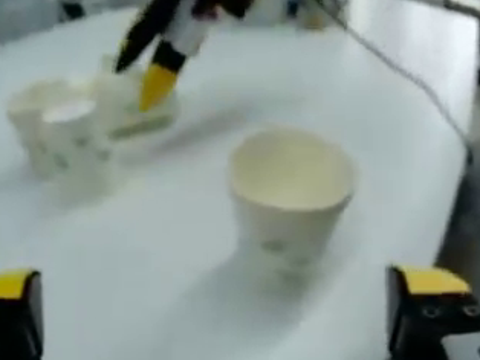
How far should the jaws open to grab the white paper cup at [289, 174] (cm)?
Somewhere near 6.1 centimeters.
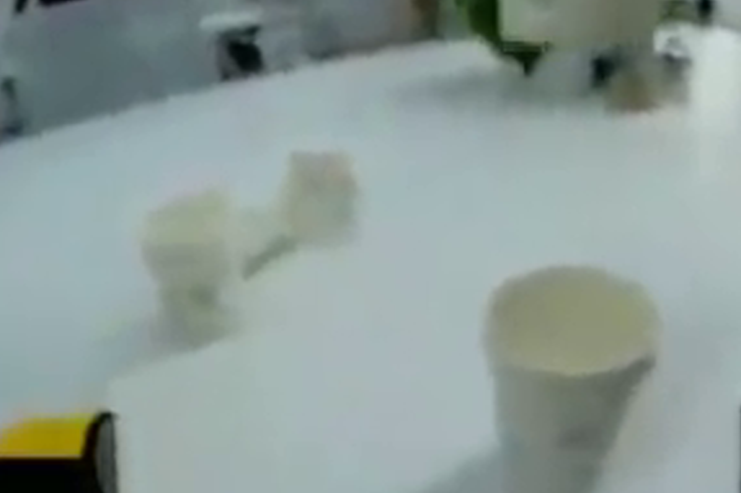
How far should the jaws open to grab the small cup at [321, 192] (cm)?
Somewhere near 6.3 centimeters.
